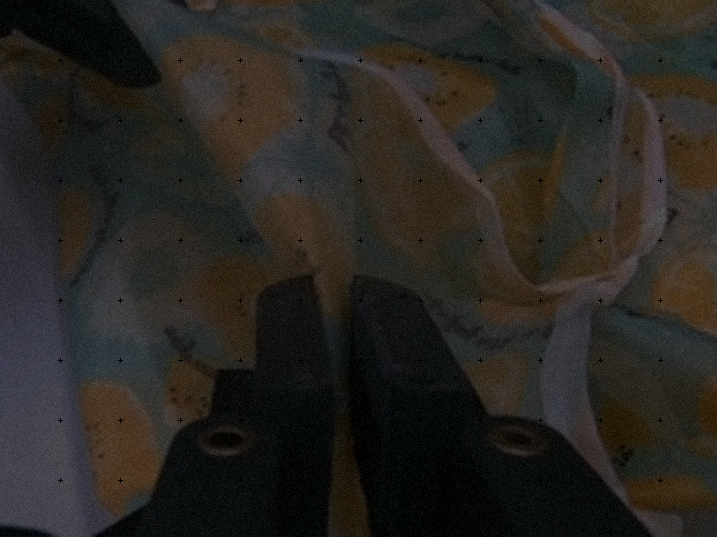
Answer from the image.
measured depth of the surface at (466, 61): 22.6 cm
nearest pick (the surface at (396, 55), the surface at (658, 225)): The surface at (658, 225)
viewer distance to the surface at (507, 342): 15.5 cm
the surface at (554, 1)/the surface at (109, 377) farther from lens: The surface at (554, 1)
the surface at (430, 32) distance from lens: 24.7 cm
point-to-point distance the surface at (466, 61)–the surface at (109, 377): 14.7 cm
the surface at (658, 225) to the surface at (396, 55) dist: 9.7 cm
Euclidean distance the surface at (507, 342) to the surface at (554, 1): 16.1 cm
